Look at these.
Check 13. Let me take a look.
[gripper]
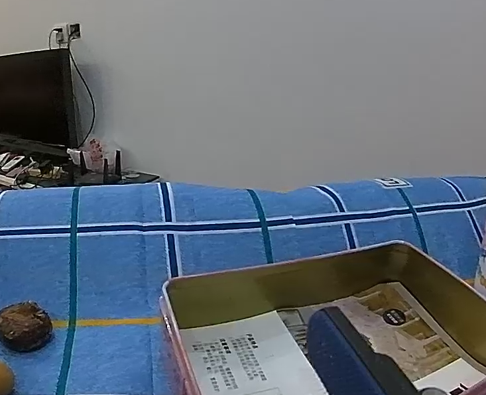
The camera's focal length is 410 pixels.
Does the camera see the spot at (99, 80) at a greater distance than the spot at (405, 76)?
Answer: yes
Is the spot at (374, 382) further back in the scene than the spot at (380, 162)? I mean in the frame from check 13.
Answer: no
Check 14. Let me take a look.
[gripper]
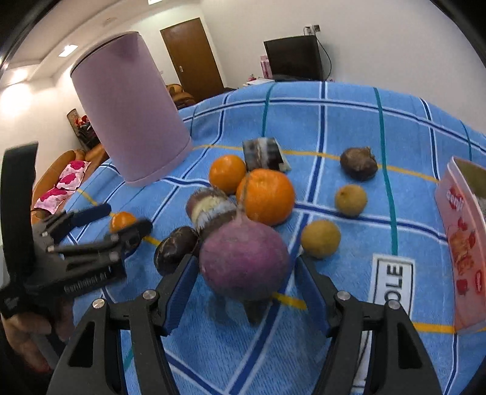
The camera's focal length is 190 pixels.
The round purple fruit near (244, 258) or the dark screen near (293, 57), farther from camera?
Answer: dark screen
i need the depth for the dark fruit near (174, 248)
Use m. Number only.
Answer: 0.12
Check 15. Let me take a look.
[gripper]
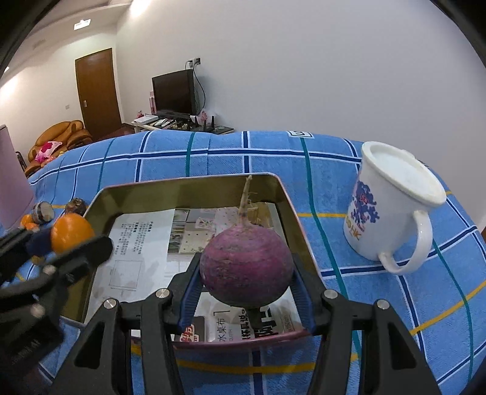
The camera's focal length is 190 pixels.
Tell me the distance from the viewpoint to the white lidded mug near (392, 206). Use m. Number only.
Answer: 0.11
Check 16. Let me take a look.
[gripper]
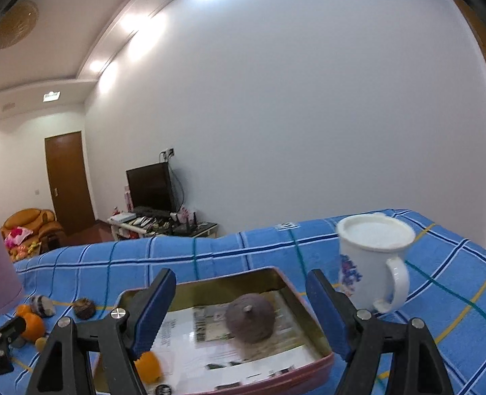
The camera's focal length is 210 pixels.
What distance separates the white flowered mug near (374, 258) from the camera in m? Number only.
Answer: 0.17
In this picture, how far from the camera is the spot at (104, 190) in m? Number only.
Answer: 3.02
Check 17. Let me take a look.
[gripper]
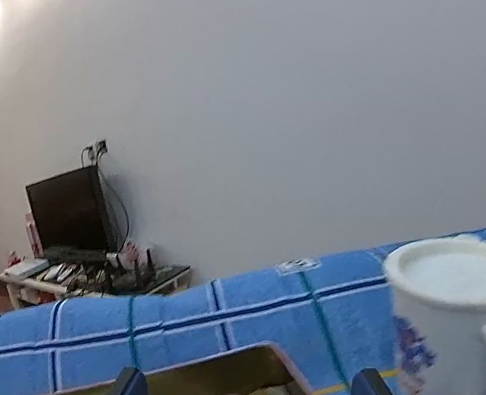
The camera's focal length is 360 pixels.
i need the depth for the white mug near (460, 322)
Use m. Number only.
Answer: 0.15
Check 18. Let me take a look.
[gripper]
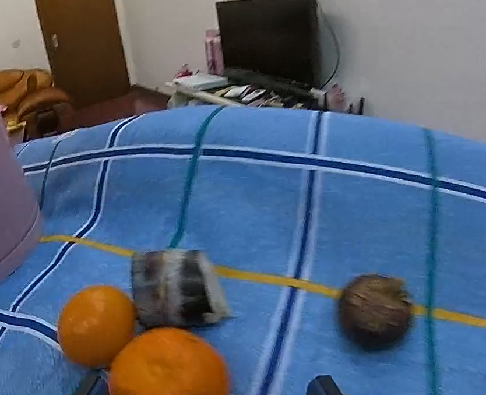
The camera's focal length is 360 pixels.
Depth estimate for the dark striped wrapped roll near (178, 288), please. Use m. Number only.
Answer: 0.15
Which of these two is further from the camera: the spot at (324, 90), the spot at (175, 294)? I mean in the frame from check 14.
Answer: spot at (324, 90)
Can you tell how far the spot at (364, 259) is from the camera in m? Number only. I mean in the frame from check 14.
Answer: 0.11
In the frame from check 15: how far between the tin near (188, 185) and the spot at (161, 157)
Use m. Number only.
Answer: 0.09
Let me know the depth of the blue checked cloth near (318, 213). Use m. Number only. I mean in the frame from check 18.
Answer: 0.21
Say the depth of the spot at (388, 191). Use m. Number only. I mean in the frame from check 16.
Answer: 0.90
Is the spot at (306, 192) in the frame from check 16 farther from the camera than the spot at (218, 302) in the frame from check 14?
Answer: yes
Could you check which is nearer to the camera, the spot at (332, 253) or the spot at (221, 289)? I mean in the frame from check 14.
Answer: spot at (221, 289)
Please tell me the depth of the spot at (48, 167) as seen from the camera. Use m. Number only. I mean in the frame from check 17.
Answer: 2.12
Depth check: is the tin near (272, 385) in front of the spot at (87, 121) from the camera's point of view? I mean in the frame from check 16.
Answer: yes
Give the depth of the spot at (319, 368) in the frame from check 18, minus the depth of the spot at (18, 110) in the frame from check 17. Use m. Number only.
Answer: -2.10
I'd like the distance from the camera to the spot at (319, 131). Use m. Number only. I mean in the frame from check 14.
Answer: 0.20
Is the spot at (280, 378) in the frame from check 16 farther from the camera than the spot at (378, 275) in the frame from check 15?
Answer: no
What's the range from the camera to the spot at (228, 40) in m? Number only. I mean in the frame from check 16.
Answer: 1.21
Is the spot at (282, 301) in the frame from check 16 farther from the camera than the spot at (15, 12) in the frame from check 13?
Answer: no
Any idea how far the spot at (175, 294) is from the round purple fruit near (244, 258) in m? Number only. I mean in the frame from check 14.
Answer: 0.04
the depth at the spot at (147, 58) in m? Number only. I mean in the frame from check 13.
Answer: 1.50
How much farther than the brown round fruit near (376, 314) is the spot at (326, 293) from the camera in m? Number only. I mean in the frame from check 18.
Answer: 0.04
